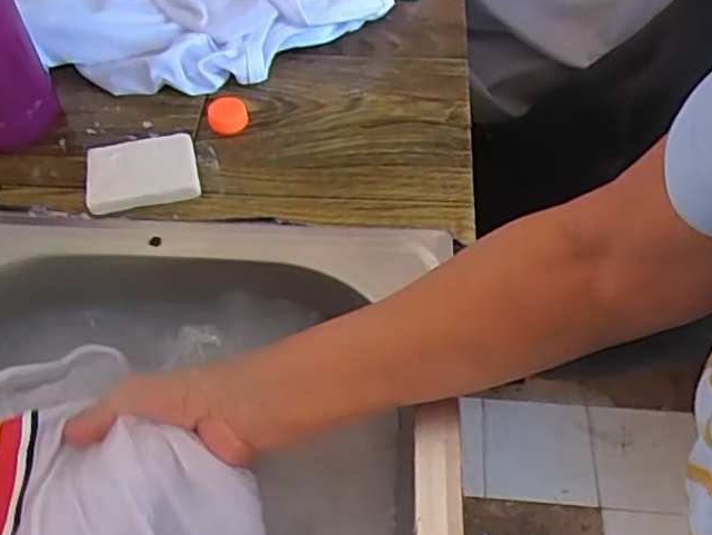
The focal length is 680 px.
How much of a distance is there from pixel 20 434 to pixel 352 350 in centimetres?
21.2

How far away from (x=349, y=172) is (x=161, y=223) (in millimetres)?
145

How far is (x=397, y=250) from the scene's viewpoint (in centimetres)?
47.3

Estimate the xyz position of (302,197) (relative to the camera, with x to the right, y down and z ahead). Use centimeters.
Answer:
(-4.0, -5.2, 51.1)

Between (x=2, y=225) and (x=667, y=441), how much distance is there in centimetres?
116.2

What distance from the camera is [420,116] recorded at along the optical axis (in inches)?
22.25

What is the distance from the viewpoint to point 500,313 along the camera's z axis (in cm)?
35.6

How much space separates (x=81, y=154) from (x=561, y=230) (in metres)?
0.37

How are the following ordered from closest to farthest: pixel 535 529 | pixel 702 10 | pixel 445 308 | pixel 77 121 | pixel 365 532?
pixel 445 308 < pixel 365 532 < pixel 77 121 < pixel 702 10 < pixel 535 529

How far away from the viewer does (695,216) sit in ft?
0.87

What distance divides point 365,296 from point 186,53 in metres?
0.27

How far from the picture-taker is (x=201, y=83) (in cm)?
57.3

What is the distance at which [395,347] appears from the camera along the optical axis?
0.37 m

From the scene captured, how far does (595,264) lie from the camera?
34.0cm

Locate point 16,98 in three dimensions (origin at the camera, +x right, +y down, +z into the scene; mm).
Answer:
(-255, -127, 509)

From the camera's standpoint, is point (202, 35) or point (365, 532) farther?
point (202, 35)

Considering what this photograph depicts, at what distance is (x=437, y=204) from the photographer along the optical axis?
1.659 feet

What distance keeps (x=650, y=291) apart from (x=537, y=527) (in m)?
0.96

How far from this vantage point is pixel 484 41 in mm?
1160

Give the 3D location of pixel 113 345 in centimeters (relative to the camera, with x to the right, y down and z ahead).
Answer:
(-17.6, 5.6, 49.1)

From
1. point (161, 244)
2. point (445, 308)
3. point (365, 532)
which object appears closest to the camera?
point (445, 308)

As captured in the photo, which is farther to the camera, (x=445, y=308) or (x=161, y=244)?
(x=161, y=244)

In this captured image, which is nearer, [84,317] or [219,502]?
[219,502]
